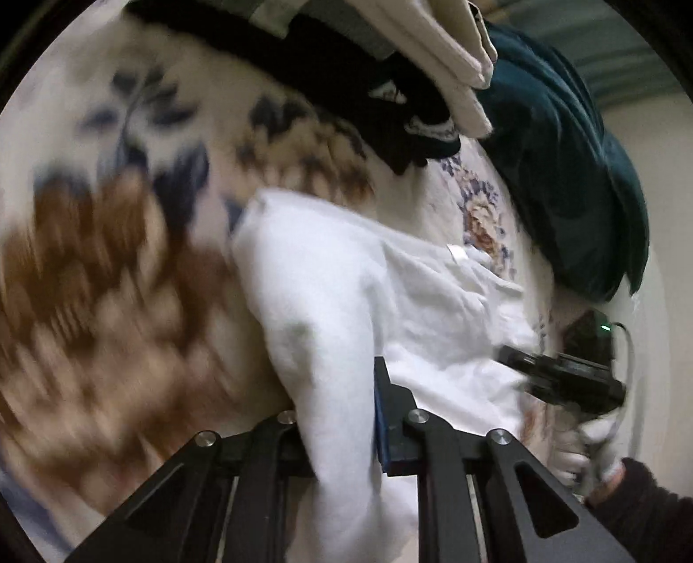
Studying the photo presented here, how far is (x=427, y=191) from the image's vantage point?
0.826 feet

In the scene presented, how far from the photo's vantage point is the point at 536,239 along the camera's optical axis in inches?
22.20

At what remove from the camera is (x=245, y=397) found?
10.9 centimetres

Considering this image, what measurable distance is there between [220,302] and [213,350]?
2.1cm

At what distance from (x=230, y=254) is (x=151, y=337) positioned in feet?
0.169

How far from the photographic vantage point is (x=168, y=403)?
8.5cm

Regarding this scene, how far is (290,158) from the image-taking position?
148 millimetres

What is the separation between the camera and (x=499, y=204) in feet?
1.339

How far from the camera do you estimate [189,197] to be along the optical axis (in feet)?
0.349

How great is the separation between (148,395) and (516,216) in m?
0.621

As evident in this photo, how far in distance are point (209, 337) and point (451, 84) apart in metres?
0.226

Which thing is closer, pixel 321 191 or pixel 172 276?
pixel 172 276

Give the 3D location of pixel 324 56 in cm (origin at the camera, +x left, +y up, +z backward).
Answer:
(1.6, 15.6, -14.1)

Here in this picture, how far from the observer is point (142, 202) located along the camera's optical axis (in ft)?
0.297

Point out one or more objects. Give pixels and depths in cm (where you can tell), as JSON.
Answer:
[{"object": "white garment", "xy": [348, 275]}, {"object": "floral blanket", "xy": [104, 280]}, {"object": "teal cushion", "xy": [568, 182], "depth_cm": 40.2}]

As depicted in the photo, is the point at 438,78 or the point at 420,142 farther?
the point at 420,142

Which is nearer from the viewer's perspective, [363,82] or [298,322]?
[298,322]

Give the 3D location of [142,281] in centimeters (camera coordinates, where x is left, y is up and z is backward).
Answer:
(8.2, 0.0, -8.8)
